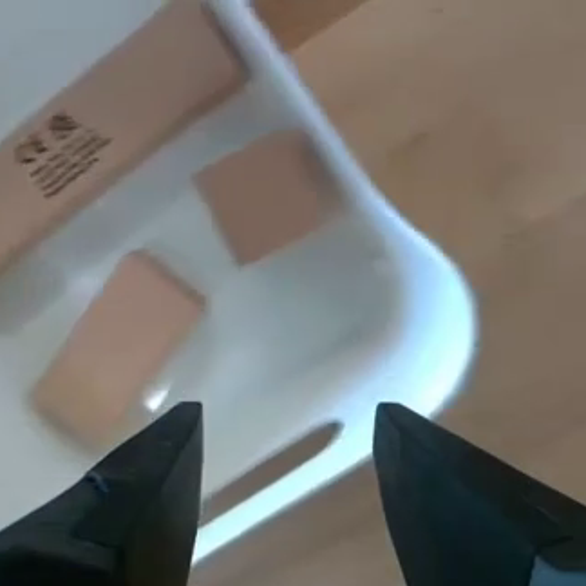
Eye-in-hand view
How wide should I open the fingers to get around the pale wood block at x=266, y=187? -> 35 millimetres
